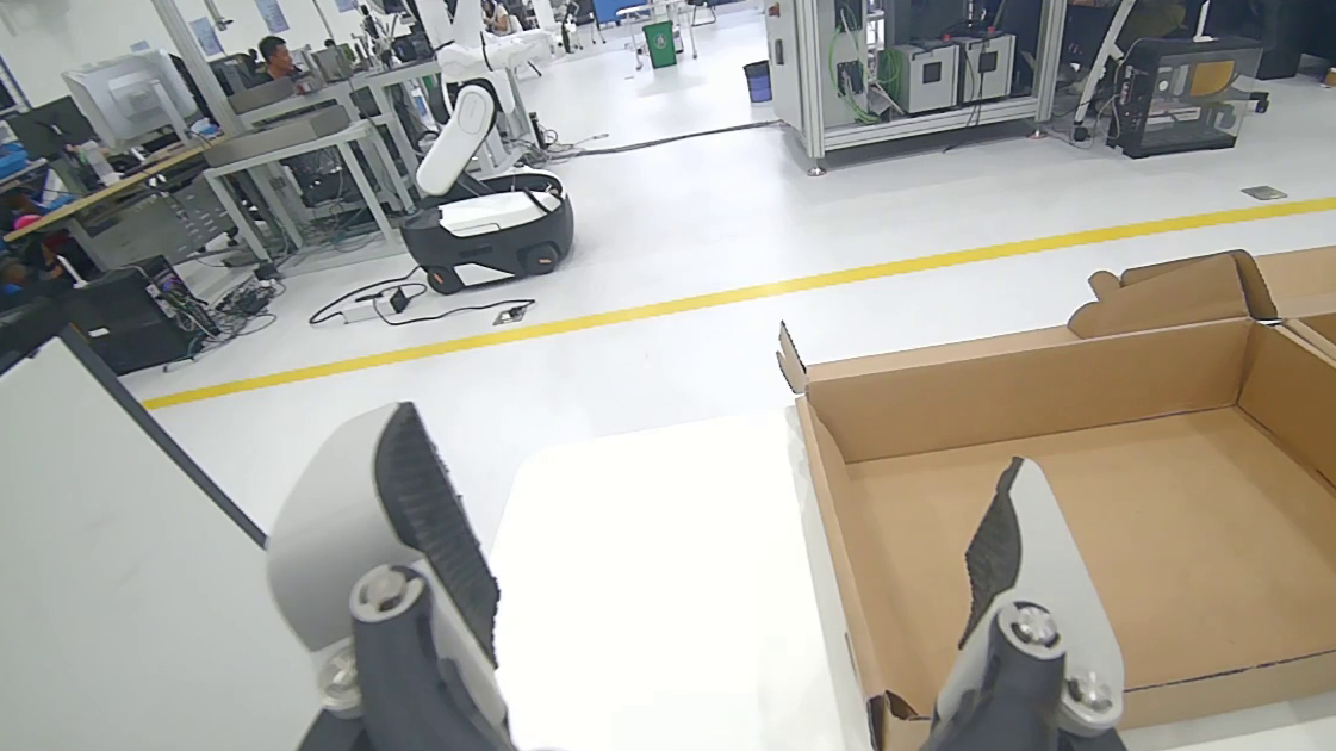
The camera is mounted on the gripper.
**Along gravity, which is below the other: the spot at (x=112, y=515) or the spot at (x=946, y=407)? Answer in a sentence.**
The spot at (x=946, y=407) is lower.

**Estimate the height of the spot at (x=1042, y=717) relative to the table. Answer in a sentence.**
It's 9.0 in up.

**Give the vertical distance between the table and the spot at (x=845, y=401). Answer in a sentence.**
It's 1.7 in up.

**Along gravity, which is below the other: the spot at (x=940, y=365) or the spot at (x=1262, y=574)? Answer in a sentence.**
It's the spot at (x=1262, y=574).

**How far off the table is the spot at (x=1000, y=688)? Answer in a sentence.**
It's 9.1 in up.

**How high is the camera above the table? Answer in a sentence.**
The camera is at 12.1 in.

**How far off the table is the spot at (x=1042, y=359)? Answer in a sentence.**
It's 1.8 in up.

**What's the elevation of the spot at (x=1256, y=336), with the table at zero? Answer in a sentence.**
Its height is 1.7 in.

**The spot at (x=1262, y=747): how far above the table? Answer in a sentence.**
Its height is 0.0 in.

